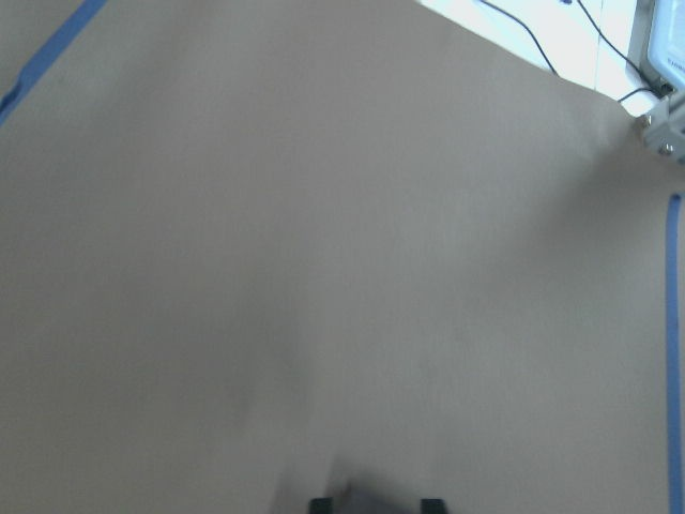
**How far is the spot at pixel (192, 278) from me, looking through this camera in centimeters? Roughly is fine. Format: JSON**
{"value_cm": 24}

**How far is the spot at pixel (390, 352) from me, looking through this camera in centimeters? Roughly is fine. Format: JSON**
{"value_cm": 25}

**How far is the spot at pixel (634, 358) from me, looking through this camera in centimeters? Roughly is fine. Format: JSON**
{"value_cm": 30}

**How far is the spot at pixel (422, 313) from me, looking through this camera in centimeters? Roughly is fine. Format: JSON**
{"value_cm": 27}

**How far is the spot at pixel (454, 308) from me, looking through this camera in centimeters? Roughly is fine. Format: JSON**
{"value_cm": 28}

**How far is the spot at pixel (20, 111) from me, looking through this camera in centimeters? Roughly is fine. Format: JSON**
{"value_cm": 24}

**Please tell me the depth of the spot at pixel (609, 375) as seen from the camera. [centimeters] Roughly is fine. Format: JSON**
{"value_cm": 29}

